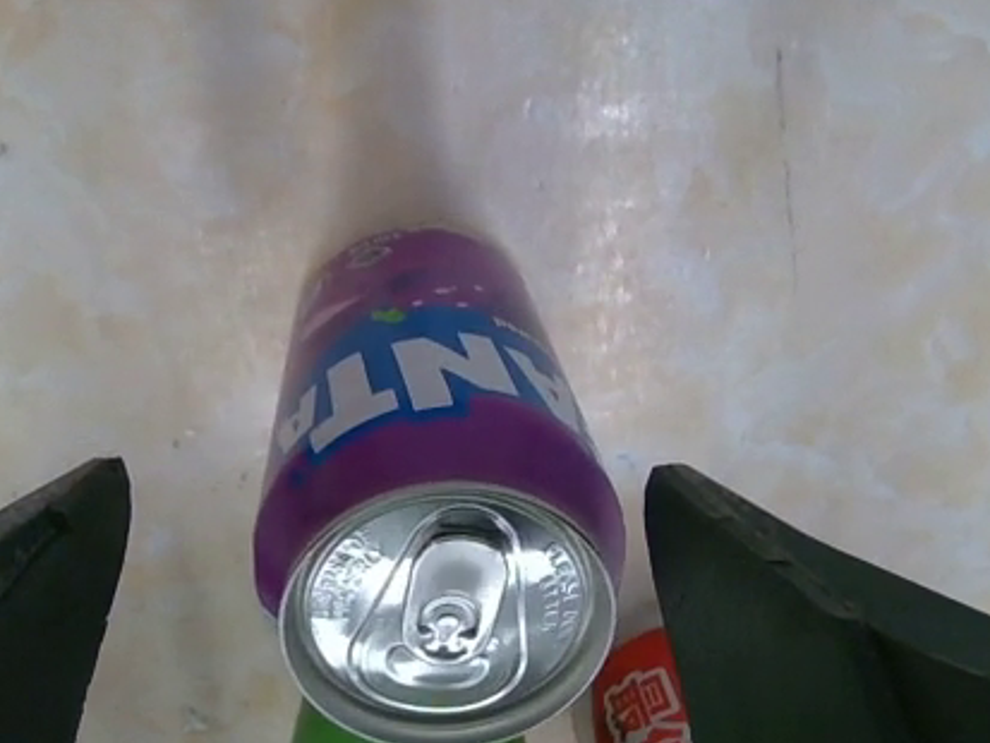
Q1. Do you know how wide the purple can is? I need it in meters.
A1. Somewhere near 0.059 metres.

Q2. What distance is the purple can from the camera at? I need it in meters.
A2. 0.147 metres from the camera.

